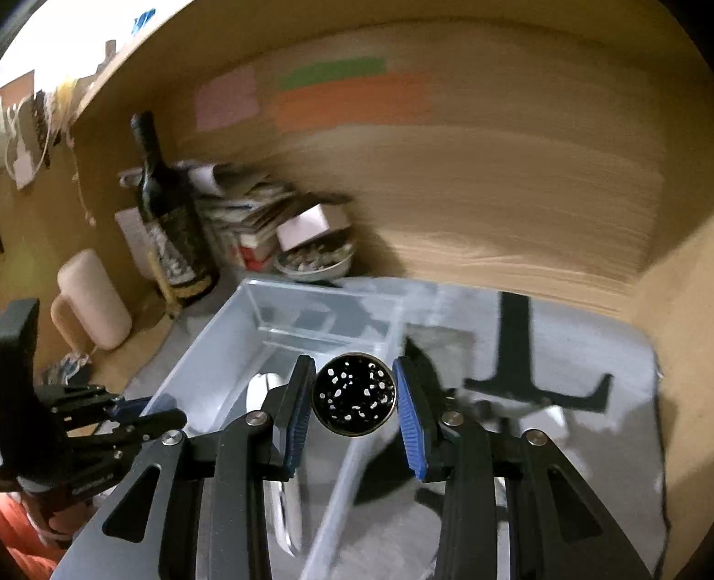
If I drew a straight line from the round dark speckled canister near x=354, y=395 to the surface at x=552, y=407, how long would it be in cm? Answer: About 17.5 centimeters
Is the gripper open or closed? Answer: The gripper is partly closed, with its fingers around a round dark object.
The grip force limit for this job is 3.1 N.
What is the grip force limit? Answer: The grip force limit is 3.1 N.
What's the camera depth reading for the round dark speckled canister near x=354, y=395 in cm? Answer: About 10.6 centimeters
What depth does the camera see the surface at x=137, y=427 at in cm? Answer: About 12.8 centimeters
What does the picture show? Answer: A gripper holds a round, dark object with white specks above a clear plastic bin on a grey cloth, with a bottle, a pale mug and a pile of papers behind.
